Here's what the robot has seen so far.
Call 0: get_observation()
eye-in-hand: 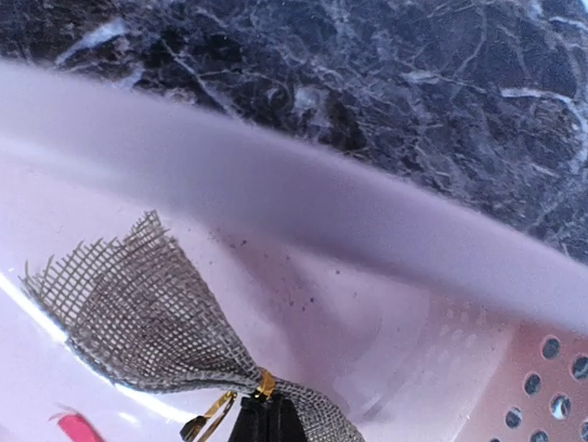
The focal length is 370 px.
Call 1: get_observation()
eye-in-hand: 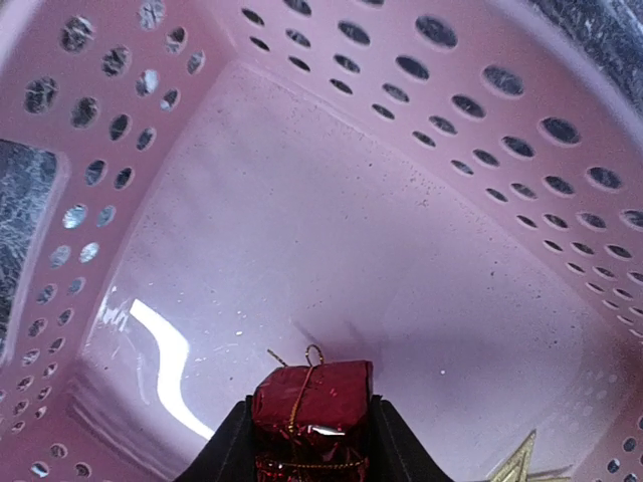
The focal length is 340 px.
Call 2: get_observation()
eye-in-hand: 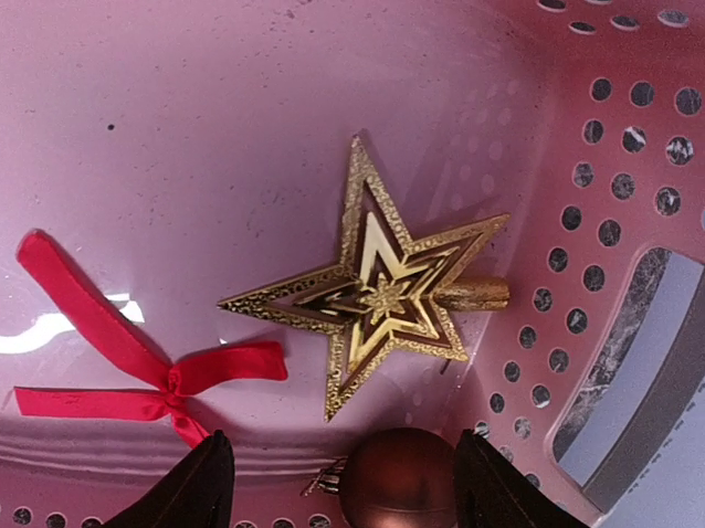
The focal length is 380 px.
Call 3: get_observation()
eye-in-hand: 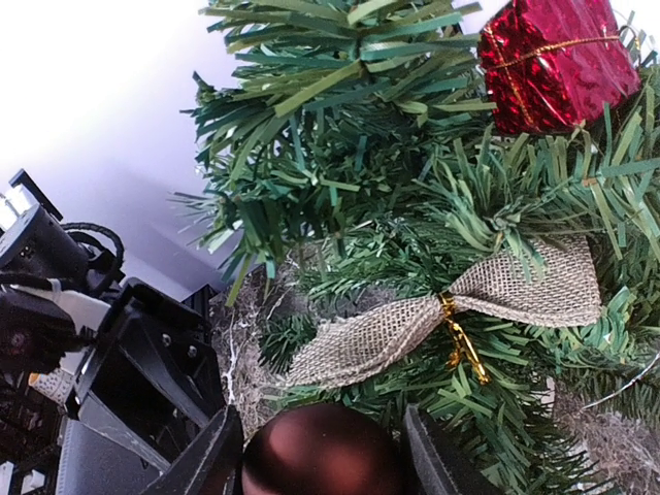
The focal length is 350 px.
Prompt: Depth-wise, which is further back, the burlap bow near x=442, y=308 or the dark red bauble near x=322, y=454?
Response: the burlap bow

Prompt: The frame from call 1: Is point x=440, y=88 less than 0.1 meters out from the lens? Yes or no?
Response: yes

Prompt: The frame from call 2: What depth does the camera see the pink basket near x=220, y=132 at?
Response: 0.085 meters

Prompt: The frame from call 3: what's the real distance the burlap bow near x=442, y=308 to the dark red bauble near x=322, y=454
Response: 0.061 meters

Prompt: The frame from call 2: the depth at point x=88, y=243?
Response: 0.083 meters

